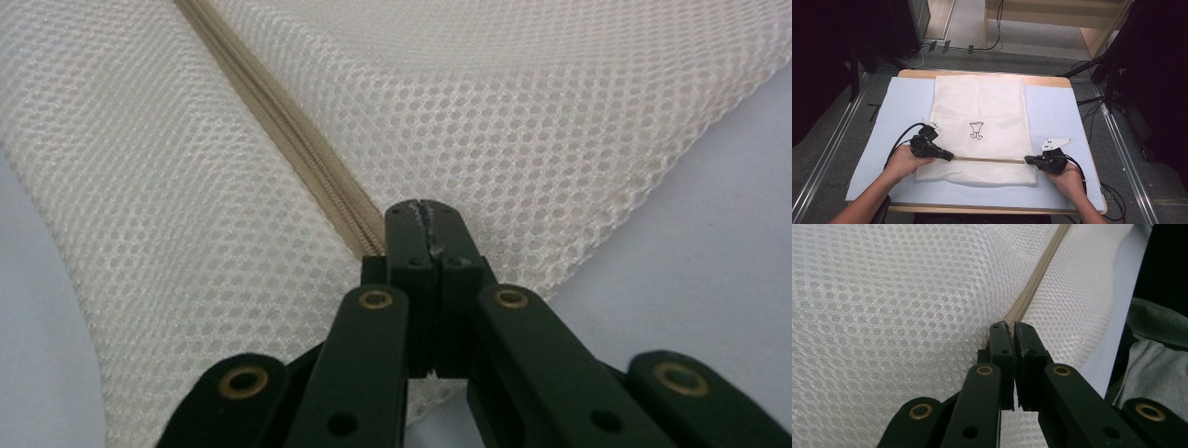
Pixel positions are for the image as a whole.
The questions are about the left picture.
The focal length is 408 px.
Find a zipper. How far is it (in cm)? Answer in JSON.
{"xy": [281, 120], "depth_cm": 11.8}
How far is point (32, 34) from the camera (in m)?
0.145
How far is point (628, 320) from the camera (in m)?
0.095
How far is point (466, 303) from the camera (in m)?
0.075
